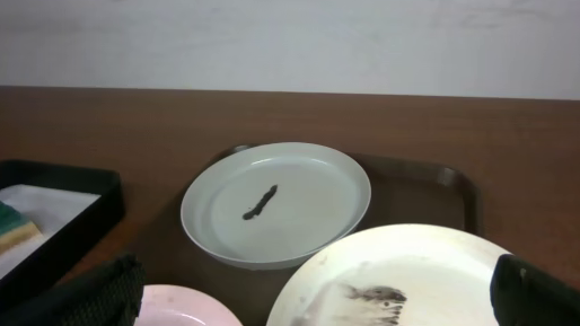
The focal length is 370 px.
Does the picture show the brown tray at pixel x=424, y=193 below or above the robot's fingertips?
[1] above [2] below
1
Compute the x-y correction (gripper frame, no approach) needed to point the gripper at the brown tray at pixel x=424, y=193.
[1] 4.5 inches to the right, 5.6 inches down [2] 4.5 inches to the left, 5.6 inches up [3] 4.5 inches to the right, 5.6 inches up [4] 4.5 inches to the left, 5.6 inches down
1
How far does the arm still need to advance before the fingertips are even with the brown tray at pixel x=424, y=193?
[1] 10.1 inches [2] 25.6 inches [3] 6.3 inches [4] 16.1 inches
1
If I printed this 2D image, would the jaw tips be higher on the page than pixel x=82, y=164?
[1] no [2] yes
1
